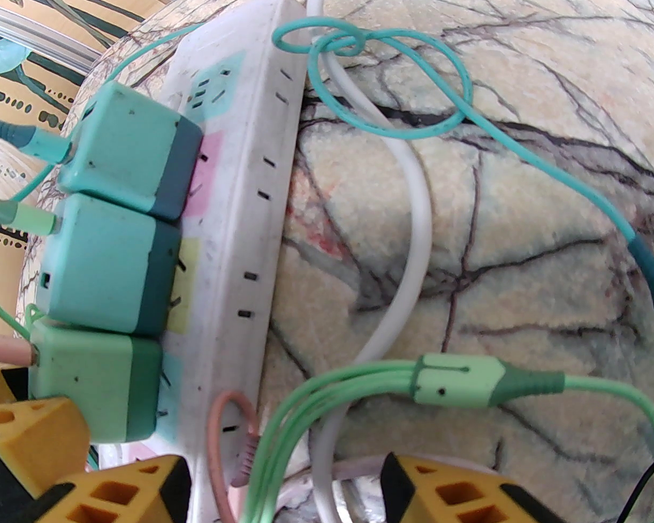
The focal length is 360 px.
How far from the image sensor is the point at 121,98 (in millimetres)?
96

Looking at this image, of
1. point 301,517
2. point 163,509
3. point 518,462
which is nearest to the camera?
point 163,509

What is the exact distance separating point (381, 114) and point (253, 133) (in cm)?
4.8

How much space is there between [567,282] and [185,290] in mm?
123

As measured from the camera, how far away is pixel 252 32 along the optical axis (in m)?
0.131

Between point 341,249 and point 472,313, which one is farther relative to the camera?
point 341,249

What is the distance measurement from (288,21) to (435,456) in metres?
0.176

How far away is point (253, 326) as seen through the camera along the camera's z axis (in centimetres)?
12.1

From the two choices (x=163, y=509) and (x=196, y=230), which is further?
(x=196, y=230)

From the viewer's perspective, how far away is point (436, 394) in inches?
3.09

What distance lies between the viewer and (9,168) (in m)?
0.370

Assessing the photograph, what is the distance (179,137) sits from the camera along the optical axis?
0.117m

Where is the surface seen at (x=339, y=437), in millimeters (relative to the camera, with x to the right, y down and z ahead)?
(5, 59, 110)

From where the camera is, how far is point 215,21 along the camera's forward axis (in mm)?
151

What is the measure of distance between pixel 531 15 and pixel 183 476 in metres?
0.208

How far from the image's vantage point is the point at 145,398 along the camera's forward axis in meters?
0.107

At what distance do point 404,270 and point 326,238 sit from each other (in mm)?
32

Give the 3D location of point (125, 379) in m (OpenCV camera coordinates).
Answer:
(-0.066, 0.039, 0.101)

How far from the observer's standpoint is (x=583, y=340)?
8.1 centimetres

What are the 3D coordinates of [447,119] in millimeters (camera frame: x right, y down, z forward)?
(44, -50, 115)

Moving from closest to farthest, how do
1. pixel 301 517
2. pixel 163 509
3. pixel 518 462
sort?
pixel 163 509, pixel 518 462, pixel 301 517

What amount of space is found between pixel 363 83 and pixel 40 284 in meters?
0.144
